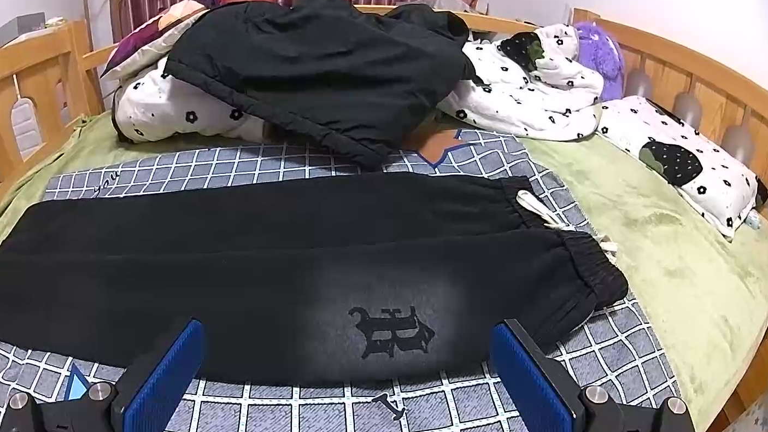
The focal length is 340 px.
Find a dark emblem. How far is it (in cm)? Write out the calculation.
Pixel: (391, 331)
Endpoints: (360, 332), (434, 331)
Apparent size = √((434 − 360)² + (332 − 331)²) = 74 px
Real size ≈ 6.4 cm
Distance from the camera = focal length × real size ÷ apparent size = 340 × 6.4 ÷ 74 = 29.4 cm
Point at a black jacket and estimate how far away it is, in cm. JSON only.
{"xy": [319, 71], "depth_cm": 51.4}
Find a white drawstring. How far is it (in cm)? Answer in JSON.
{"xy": [540, 210], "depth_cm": 39.8}
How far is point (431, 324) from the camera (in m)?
0.282
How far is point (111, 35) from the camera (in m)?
1.753
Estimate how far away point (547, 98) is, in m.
0.804
